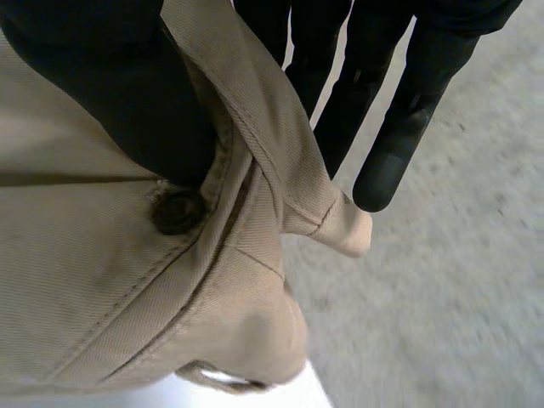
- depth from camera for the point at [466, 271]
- 20.2 inches
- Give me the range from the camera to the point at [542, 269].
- 18.7 inches
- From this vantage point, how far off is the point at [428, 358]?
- 20.3 inches
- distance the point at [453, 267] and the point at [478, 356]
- 5.2 inches
